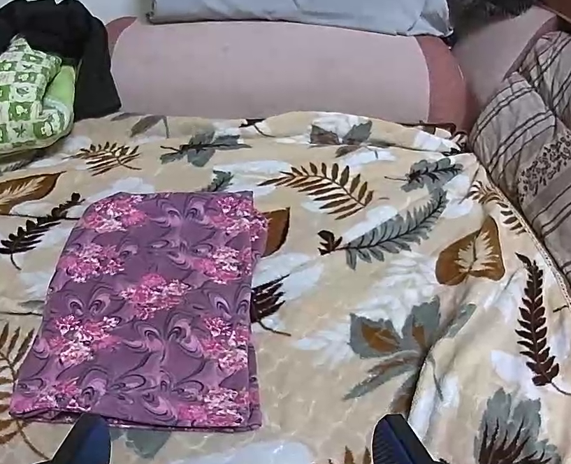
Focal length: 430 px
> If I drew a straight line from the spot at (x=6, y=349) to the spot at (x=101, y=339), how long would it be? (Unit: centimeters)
Roughly 12.1 cm.
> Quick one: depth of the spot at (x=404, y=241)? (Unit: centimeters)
Roughly 55.0 cm.
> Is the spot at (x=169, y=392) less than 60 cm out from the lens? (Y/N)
Y.
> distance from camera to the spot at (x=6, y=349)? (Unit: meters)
Roughly 0.372 m.
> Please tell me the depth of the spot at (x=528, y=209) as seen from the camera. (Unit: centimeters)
Roughly 60.4 cm.
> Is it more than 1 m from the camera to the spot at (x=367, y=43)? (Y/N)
N.
